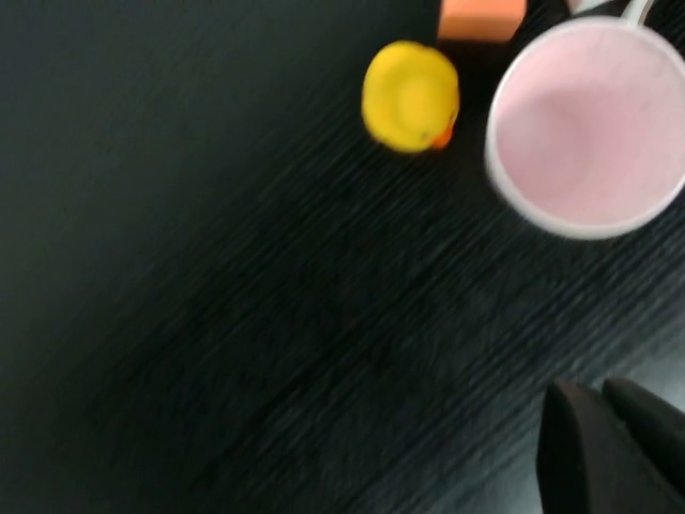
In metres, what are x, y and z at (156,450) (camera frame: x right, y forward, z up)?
(-0.096, 0.333, -0.095)

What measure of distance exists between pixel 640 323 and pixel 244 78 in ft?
0.76

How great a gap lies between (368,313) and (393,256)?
3.1 centimetres

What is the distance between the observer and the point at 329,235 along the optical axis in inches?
12.95

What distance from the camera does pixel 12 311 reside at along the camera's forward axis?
0.34m

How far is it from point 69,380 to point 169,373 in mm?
52

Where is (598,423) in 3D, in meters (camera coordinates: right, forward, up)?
(0.037, 0.096, -0.023)

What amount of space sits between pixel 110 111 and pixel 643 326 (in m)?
0.29

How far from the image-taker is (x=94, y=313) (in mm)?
337

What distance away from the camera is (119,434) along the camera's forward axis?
1.097ft

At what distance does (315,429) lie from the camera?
0.33 meters

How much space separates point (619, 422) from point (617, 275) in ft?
0.79

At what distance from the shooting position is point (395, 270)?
1.069ft

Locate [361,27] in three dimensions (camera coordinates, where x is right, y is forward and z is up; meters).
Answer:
(0.008, 0.331, 0.119)

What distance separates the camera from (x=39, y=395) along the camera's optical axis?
338 mm

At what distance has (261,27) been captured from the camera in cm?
33.5

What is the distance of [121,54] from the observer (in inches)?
13.38

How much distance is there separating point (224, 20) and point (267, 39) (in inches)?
0.96
